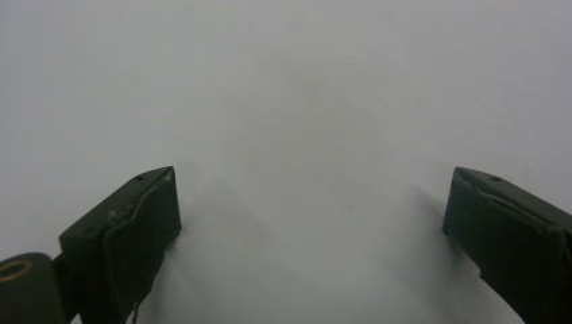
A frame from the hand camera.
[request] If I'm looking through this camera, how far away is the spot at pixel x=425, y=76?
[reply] 14.5 cm
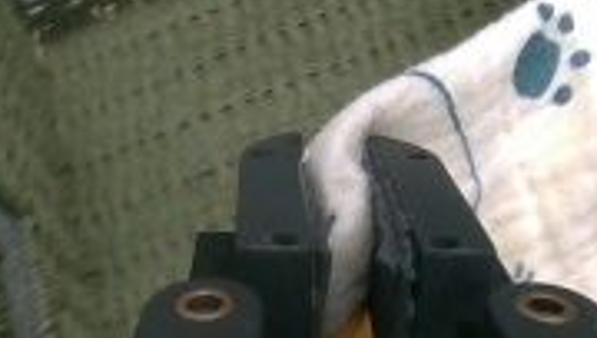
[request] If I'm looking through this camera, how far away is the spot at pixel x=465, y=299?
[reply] 8.2 cm
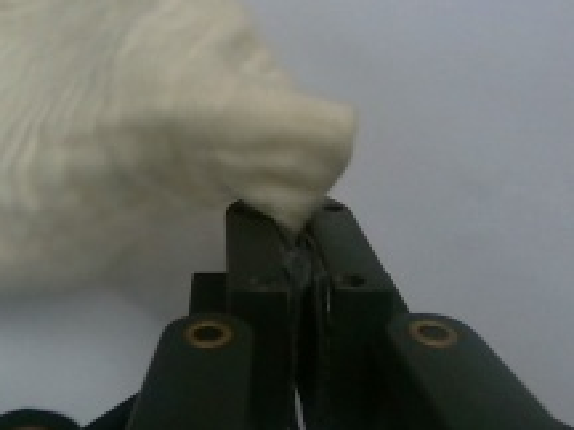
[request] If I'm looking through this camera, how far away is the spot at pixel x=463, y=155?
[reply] 16.2 cm
